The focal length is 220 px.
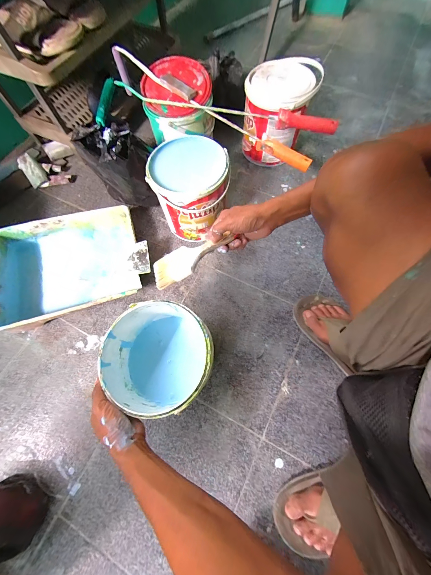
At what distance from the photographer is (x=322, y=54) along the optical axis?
3.283 feet

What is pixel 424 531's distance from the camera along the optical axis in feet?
0.721

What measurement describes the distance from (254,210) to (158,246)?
1.223 feet

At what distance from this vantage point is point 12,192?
745 mm

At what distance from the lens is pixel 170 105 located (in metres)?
0.561

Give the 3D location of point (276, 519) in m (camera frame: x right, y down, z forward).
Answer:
(0.112, 0.428, 0.406)

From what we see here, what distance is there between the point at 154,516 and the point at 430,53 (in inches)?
64.69

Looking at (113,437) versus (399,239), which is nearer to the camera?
(399,239)

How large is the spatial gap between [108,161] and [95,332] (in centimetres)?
40.8

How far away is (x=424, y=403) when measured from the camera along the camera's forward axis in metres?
0.230

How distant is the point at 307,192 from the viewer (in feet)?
1.092

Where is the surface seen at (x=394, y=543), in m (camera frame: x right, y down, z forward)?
(0.186, 0.265, 0.228)

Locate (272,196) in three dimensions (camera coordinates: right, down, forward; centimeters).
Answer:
(17.9, -28.7, 69.2)

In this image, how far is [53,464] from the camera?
466 millimetres

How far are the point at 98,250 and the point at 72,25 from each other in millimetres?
559

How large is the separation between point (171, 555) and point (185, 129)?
2.484ft

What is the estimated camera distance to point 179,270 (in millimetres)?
408

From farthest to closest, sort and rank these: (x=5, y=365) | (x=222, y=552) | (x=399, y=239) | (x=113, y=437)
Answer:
(x=5, y=365) > (x=113, y=437) > (x=399, y=239) > (x=222, y=552)

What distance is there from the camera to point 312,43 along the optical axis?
39.64 inches

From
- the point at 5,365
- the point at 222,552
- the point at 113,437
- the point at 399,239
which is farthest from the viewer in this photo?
the point at 5,365

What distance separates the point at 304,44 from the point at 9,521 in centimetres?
184.0

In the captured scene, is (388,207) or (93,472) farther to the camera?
(93,472)
